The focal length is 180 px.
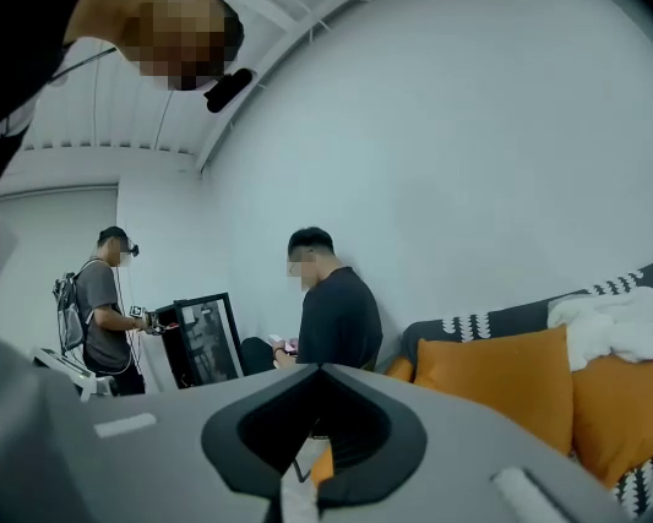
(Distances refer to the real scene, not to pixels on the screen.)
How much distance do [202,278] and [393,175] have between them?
1.917 meters

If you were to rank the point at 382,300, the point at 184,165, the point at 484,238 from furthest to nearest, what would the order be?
the point at 184,165 → the point at 382,300 → the point at 484,238

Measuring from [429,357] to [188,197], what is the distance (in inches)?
98.44

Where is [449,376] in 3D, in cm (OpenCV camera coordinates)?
(35.6, 32.5, 42.1)

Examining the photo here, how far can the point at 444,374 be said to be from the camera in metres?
0.437

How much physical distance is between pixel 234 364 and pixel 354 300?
122.2 cm

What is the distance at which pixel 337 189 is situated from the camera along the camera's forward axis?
933 mm

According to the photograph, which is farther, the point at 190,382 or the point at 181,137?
the point at 181,137

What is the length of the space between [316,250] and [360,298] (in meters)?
0.265

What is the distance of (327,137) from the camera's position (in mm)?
944

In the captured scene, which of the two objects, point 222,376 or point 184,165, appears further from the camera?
point 184,165

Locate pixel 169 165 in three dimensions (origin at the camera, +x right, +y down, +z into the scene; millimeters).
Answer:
(-1810, -1150, 1647)

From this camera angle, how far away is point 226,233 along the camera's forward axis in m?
1.687

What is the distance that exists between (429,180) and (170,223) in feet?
7.290

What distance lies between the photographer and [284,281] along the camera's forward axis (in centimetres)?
121.0

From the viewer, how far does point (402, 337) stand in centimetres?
73.0

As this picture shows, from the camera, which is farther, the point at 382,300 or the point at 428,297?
the point at 382,300

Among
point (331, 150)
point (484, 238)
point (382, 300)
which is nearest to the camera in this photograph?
point (484, 238)

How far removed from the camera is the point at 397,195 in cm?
76.3

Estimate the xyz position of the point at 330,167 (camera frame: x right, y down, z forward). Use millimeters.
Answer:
(22, -510, 950)

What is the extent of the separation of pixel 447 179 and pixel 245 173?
4.814ft

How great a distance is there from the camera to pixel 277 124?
46.32 inches

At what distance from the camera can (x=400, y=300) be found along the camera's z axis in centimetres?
77.9
